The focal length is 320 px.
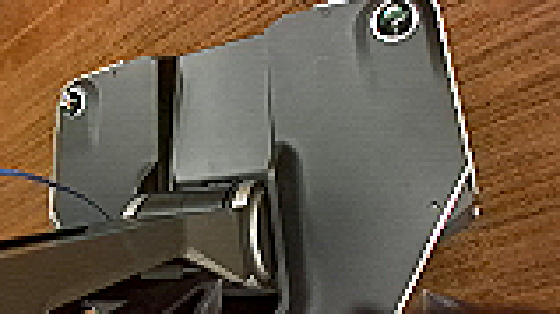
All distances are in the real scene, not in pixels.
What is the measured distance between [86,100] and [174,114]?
0.550 feet

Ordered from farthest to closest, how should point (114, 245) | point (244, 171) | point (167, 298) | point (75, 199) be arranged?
1. point (75, 199)
2. point (244, 171)
3. point (114, 245)
4. point (167, 298)

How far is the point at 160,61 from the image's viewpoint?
0.521 m

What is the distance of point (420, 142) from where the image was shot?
15.49 inches

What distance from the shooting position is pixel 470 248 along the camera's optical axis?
59.2 centimetres

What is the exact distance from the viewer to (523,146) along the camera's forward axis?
0.571 metres

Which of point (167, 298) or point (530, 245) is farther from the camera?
point (530, 245)

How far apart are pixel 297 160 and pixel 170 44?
561 mm

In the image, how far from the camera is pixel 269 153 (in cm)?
46.0

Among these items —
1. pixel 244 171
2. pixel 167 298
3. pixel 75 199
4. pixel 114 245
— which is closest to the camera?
pixel 167 298

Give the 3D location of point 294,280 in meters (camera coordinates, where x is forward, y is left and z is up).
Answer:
(0.392, -0.017, -0.152)

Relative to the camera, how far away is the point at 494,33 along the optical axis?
583 millimetres

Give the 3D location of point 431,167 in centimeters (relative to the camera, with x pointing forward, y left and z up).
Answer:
(38.9, -18.3, -1.3)

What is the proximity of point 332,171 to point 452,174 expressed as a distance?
5.47 inches

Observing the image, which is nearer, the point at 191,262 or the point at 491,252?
the point at 191,262

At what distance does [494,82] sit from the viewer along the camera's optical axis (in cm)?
58.5

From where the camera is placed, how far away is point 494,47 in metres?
0.583

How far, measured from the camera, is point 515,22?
574 millimetres

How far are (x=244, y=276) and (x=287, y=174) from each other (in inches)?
5.61

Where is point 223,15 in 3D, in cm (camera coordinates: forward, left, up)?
(75.1, 13.3, 33.4)

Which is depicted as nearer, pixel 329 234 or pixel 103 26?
pixel 329 234

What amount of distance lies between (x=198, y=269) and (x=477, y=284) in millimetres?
546

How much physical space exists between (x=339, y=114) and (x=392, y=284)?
217 millimetres
